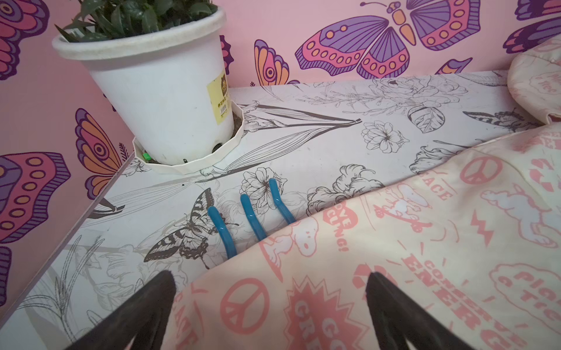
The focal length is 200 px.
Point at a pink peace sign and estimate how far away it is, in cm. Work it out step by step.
Location: (242, 323)
Opposite edges: (225, 293), (265, 318)
Apparent size = √((265 - 225)² + (318 - 293)²) = 47 px
Real size ≈ 3.0 cm
Distance from the camera = focal length × real size / apparent size = 200 × 3.0 / 47 = 12.8 cm
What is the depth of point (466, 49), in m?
0.355
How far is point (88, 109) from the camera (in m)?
0.303
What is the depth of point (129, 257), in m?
0.192
